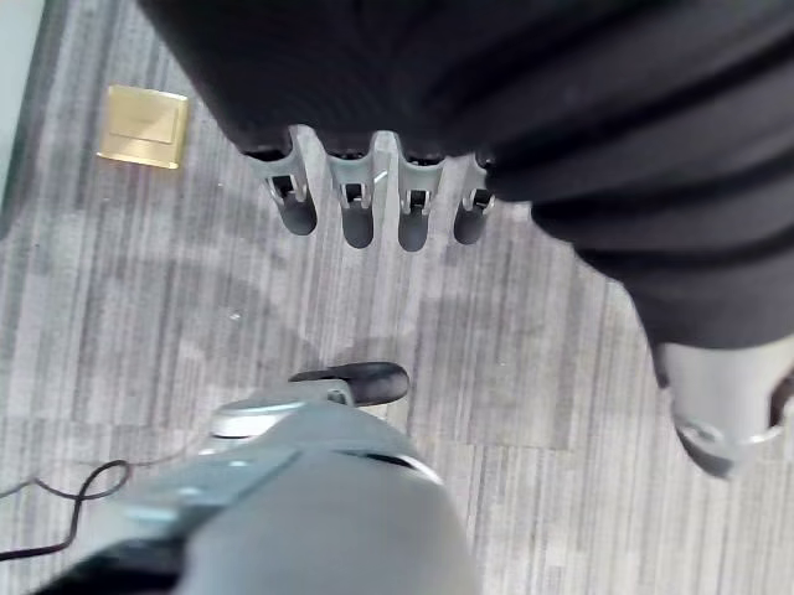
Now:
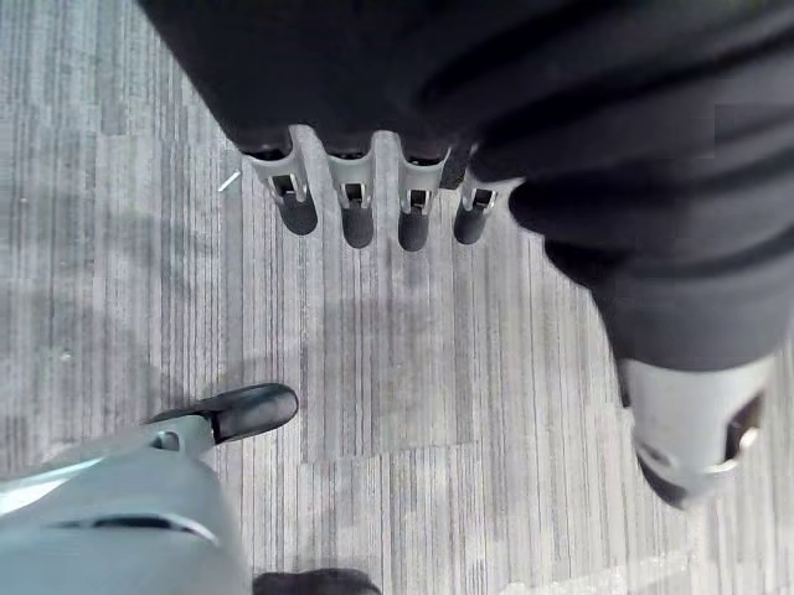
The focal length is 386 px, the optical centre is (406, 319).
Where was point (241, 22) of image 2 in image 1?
on the gripper
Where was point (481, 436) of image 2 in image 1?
[578, 447]
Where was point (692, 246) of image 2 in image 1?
on the gripper
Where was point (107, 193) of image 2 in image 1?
hidden
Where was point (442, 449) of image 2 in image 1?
[535, 451]
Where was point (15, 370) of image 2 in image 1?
[198, 321]
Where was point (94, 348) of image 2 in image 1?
[258, 313]
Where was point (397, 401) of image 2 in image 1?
[497, 397]
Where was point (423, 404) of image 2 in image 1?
[523, 405]
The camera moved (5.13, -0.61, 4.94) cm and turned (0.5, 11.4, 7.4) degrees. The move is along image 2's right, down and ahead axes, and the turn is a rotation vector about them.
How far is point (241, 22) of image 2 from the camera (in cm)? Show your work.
In image 1: it moves with the camera, so can't triangulate
Estimated depth: about 6.4 cm
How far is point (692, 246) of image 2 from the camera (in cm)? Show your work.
In image 1: it moves with the camera, so can't triangulate
Estimated depth: about 6.1 cm
